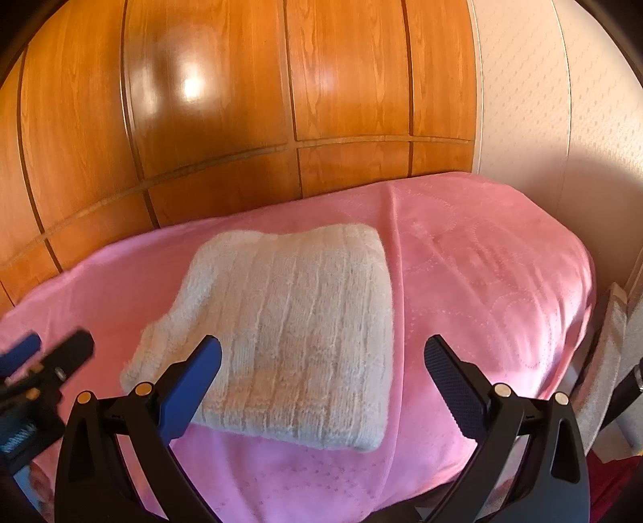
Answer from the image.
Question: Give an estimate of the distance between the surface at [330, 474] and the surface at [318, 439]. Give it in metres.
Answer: about 0.068 m

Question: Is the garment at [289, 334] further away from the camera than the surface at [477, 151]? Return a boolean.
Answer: false

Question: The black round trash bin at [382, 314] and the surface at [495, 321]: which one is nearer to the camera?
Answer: There isn't a black round trash bin in this view.

